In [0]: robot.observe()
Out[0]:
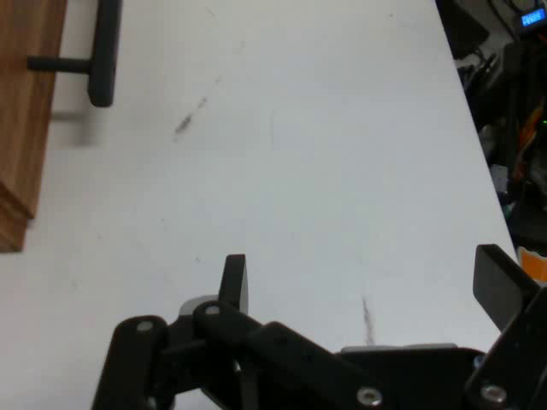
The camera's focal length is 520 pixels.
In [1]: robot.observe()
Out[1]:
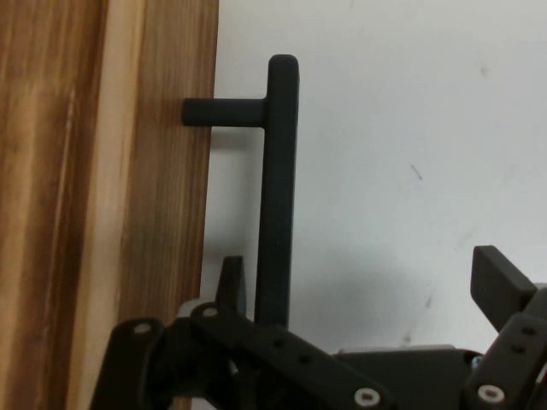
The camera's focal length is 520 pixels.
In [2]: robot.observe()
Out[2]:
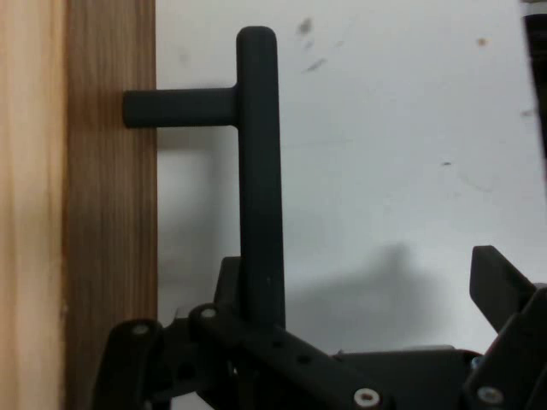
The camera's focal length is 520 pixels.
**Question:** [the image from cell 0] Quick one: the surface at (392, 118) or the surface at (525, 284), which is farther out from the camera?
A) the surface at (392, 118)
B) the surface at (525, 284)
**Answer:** A)

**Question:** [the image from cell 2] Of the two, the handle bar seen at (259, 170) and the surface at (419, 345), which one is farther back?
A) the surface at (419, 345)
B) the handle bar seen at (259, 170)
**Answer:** A)

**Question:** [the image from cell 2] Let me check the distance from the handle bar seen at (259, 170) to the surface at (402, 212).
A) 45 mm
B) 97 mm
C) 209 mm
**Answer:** B)

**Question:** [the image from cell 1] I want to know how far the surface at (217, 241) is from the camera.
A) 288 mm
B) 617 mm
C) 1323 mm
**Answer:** A)

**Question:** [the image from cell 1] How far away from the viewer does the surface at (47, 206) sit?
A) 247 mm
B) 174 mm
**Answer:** B)

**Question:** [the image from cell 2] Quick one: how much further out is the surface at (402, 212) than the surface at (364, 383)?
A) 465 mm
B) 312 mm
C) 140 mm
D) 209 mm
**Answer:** C)

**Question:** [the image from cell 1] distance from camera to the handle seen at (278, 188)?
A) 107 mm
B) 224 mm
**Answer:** B)

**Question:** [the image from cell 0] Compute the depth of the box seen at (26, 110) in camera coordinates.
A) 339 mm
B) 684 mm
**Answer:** A)

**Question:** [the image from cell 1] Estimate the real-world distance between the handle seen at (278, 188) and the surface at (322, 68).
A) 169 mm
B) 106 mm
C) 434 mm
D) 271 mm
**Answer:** B)

